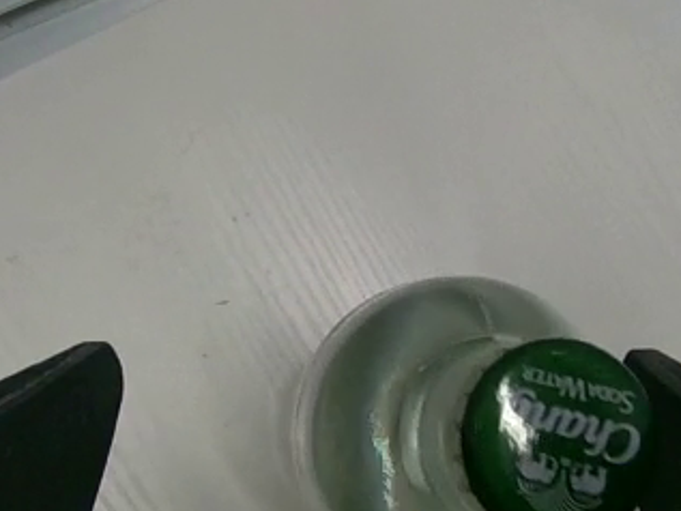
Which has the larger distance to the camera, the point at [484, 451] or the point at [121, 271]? The point at [121, 271] is the more distant one.
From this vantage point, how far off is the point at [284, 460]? Close to 264 mm.
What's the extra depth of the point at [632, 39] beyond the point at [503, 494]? Roughly 204 mm farther from the camera.
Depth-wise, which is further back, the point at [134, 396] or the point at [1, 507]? The point at [134, 396], by depth.
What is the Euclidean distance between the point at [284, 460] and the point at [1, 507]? Close to 159 mm.
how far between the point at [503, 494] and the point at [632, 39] Approximately 248 mm.
